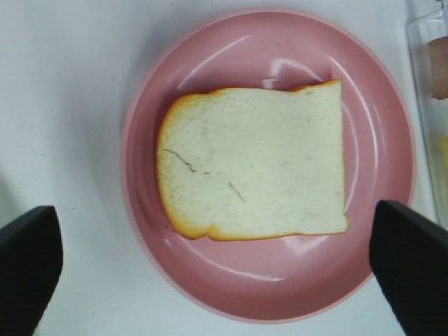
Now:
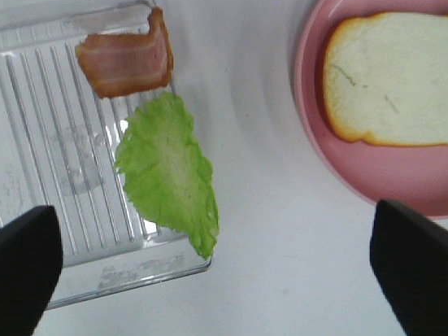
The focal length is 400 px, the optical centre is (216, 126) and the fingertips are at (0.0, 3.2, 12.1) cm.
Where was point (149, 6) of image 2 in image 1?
out of view
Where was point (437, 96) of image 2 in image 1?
[286, 180]
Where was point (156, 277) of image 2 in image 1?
out of view
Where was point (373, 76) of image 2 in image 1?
[215, 161]
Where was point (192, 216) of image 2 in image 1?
out of view
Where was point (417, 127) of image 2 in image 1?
[267, 216]
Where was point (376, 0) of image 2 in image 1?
[218, 74]
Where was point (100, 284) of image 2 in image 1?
out of view
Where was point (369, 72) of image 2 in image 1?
[210, 156]
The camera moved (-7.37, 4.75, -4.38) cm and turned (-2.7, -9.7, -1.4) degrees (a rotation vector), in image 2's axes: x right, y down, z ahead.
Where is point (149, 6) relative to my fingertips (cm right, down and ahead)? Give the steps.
Same point in image 1: out of view, so can't triangulate
Depth ~ 25.8 cm
Right of the camera = (x - centre x) * depth / focal length = (149 - 216) * 25.8 / 400 = -4.3 cm
Down from the camera = (y - centre y) * depth / focal length = (6 - 126) * 25.8 / 400 = -7.7 cm
Offset = (right, down, depth) - fingertips = (-4.3, -7.7, 25.8) - (0.0, 3.2, 12.1) = (-4.3, -10.9, 13.7) cm
Would the fingertips close on that exact spot? no
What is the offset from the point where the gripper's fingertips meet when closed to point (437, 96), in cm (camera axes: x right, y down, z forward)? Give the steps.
Same point in image 1: (286, 180)
Lens distortion: small
Without the rotation = (286, 180) rotated by (2.7, 9.7, 1.4) degrees = (357, 165)
Disparity in x = 357 - 437 = -80 px
Pixels from centre = 357 - 216 = 141 px
Depth = (focal length * move right - pixels from centre * move ahead) / disparity = (400 * (-7.37) - 141 * (-4.38)) / (-80) = (-2948 - (-617.58)) / (-80) = -2330.42 / (-80) = 29.1 cm
Right of the camera ~ 15.9 cm
Down from the camera ~ -2.1 cm
Offset = (right, down, depth) - fingertips = (15.9, -2.1, 29.1) - (0.0, 3.2, 12.1) = (15.9, -5.3, 17.0) cm
Would the fingertips close on that exact spot? no
